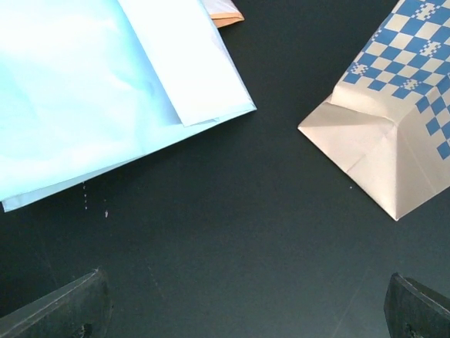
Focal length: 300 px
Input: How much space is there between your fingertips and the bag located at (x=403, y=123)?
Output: Distance is 26.0 cm.
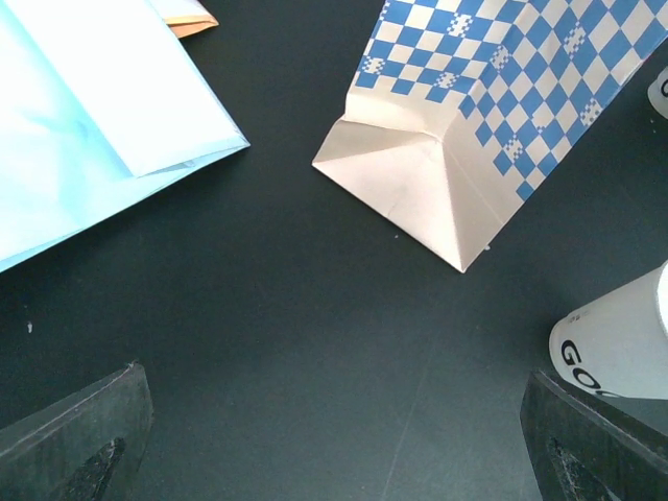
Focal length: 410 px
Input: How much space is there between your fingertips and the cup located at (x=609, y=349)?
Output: Distance is 23.6 cm.
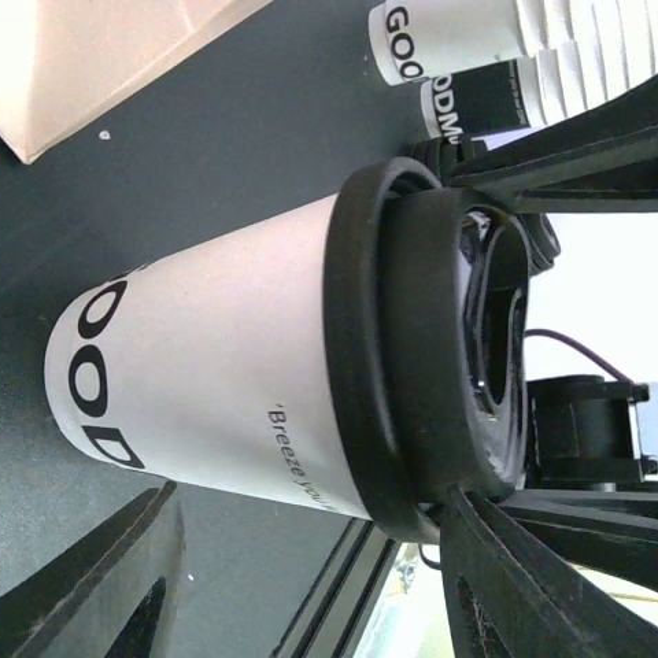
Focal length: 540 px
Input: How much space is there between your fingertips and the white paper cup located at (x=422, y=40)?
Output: Distance is 40.7 cm.
